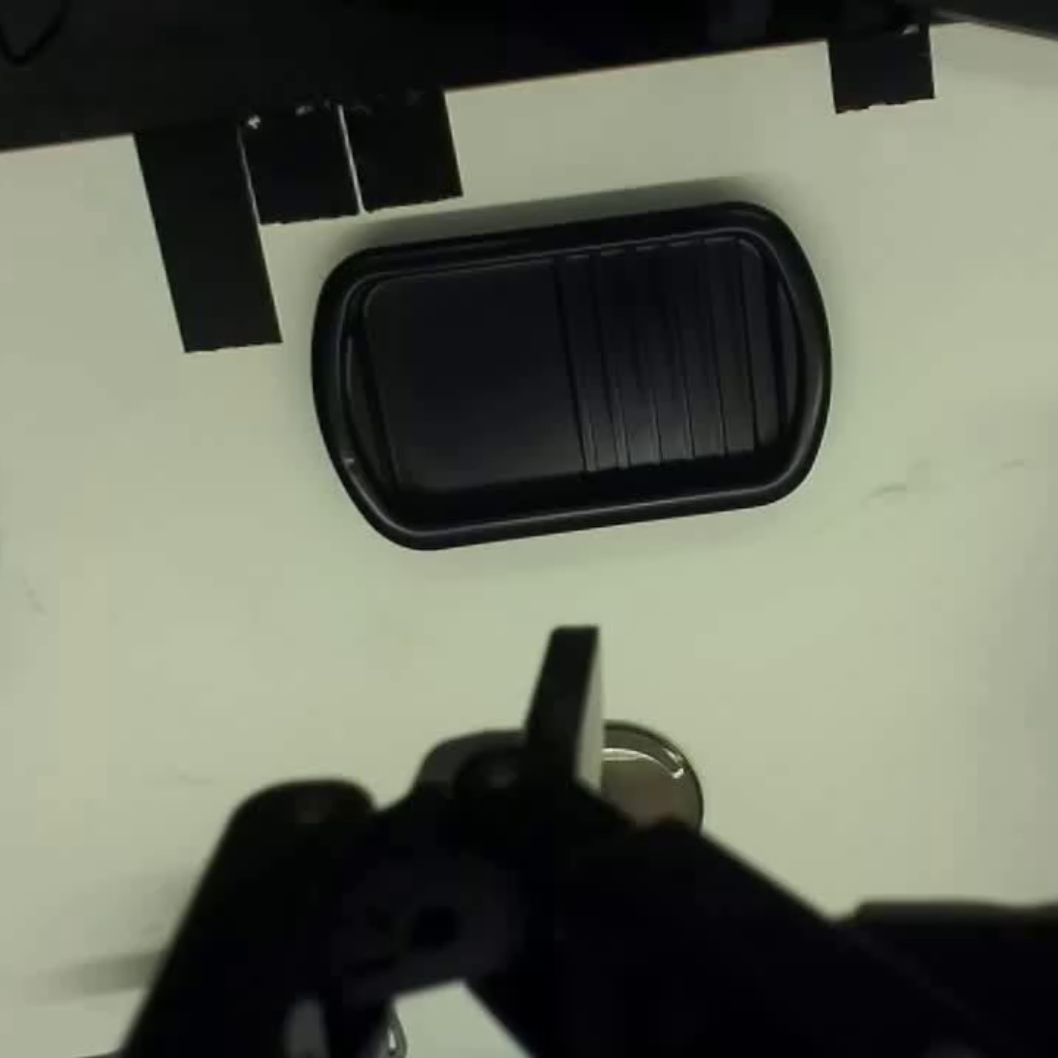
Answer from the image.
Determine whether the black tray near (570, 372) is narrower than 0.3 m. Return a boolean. true
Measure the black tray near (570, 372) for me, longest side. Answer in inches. ~10 in
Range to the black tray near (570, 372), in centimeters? ~55 cm
